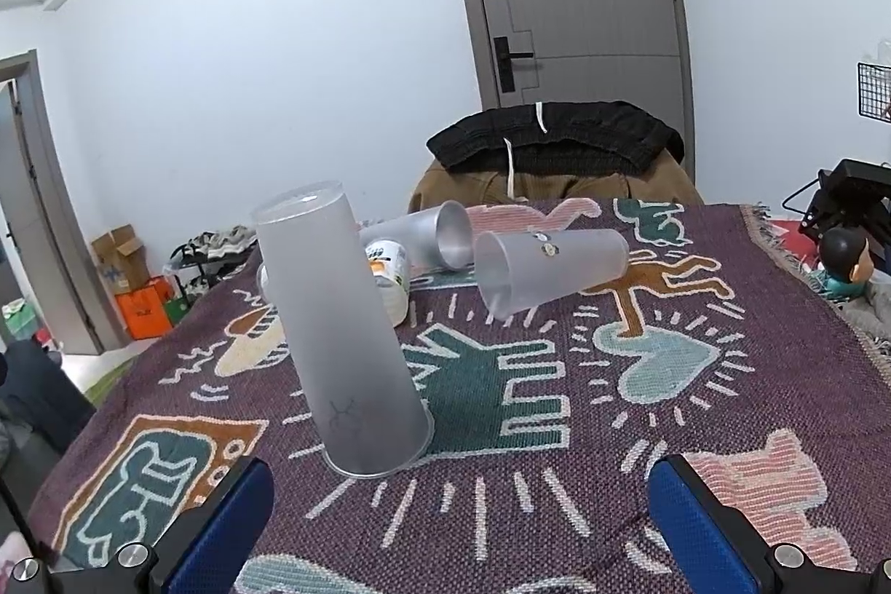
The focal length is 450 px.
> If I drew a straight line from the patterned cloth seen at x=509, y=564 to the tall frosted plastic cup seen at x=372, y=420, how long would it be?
approximately 12.2 centimetres
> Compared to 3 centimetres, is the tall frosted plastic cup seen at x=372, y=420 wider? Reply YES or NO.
YES
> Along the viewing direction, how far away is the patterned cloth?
approximately 22.2 centimetres
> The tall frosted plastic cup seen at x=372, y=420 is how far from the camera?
approximately 27.6 centimetres
